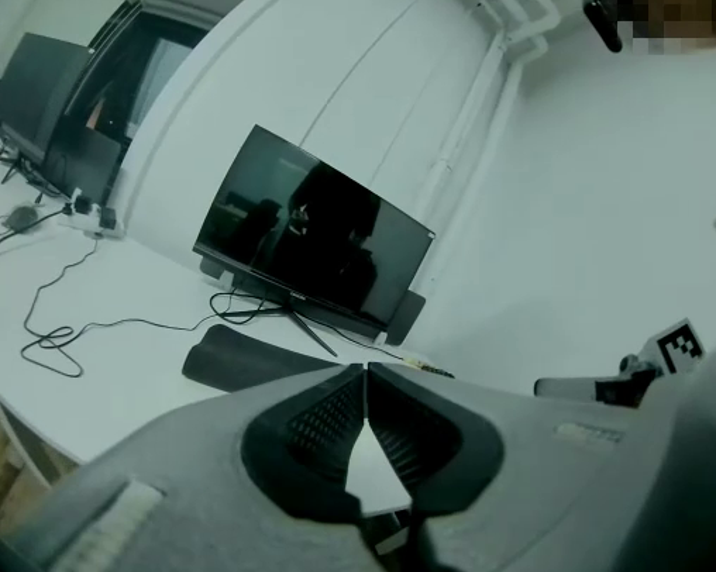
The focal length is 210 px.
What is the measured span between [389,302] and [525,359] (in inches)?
22.15

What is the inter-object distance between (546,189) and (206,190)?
1.445 meters

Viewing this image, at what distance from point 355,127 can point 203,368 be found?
2.915ft

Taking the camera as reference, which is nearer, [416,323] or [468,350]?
[468,350]

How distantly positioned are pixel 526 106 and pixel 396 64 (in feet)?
3.432

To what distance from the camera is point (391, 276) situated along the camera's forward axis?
2.174 feet

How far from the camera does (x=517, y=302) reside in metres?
0.752

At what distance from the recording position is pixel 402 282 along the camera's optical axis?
2.230ft

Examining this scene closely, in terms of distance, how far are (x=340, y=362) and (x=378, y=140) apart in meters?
0.829

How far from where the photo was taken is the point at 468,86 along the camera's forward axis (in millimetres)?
757

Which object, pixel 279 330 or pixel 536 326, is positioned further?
pixel 536 326

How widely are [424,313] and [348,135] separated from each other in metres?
0.863

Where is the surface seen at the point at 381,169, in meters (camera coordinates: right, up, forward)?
(0.092, 0.470, 0.779)

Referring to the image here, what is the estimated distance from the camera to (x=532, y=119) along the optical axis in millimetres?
852

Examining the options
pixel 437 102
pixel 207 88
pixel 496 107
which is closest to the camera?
pixel 207 88

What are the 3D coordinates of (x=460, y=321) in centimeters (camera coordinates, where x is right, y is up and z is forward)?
(48.9, -18.2, 96.5)

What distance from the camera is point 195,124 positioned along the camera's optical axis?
51.6cm

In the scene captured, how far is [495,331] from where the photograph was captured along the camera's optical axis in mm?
800

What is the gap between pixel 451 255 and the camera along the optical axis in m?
0.965

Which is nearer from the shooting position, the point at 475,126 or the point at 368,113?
the point at 368,113

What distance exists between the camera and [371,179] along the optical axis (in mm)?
780

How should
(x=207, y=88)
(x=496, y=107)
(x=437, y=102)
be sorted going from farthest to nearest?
(x=496, y=107)
(x=437, y=102)
(x=207, y=88)

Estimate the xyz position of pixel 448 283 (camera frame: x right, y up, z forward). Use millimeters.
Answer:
(455, 4, 1017)
